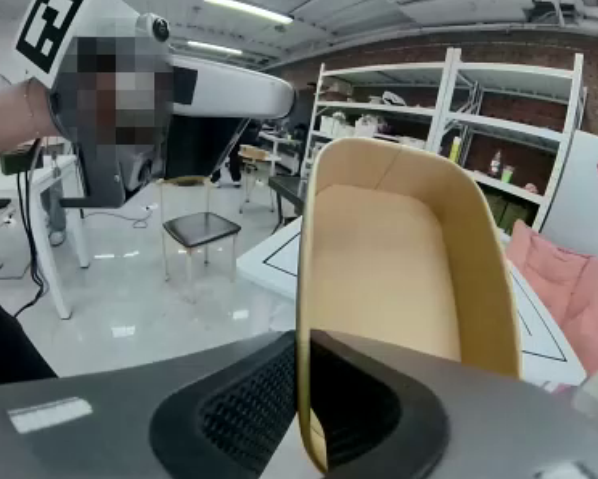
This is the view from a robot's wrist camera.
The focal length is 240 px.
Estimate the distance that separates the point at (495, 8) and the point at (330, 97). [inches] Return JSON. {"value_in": 88.9}
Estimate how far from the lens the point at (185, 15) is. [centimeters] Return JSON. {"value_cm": 323.8}
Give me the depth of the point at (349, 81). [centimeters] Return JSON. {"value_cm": 320.0}
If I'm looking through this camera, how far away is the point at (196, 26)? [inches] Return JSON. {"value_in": 151.7}
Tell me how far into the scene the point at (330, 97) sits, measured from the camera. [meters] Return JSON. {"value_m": 3.013}
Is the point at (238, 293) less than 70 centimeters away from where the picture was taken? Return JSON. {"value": false}
